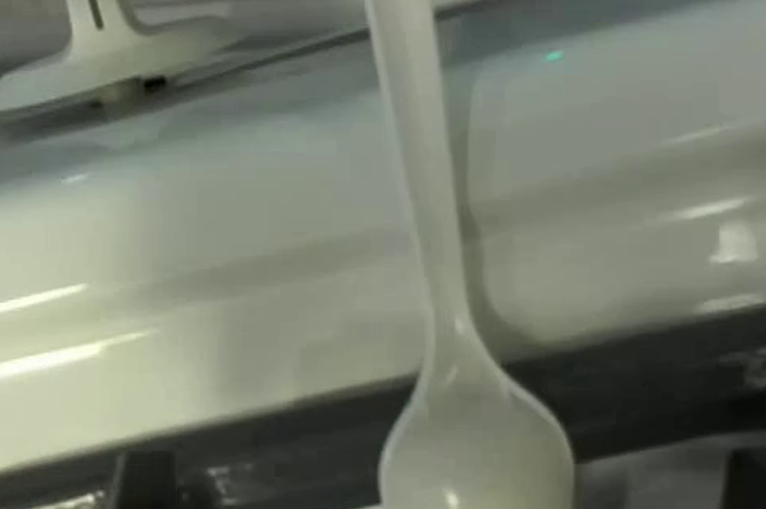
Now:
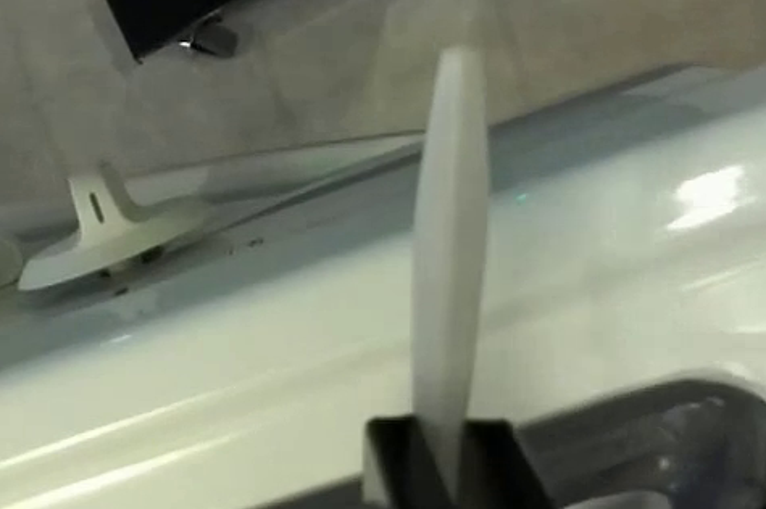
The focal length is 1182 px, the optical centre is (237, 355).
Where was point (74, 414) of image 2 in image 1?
[48, 263]
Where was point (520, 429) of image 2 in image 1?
[617, 340]
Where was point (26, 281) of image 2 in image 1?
out of view
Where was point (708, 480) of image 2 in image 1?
out of view
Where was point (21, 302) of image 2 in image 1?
out of view
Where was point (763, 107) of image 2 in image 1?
out of view
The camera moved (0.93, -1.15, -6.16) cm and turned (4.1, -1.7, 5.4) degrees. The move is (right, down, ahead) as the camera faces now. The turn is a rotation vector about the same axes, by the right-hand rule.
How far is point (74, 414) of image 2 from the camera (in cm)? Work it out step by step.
Same point in image 1: (48, 263)
Lens distortion: small
Corrected for the turn = (48, 263) rotated by (-4.1, 1.7, -5.4) degrees = (80, 364)
Disparity in y = 364 - 414 = -50 px
Pixels from centre = 364 - 355 = 9 px
Depth = (focal length * move down - pixels from centre * move ahead) / disparity = (1182 * (-1.15) - 9 * (-6.16)) / (-50) = (-1359.3 - (-55.44)) / (-50) = -1303.86 / (-50) = 26.1 cm
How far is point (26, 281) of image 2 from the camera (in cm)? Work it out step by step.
Same point in image 1: out of view, so can't triangulate
Depth: about 31.8 cm
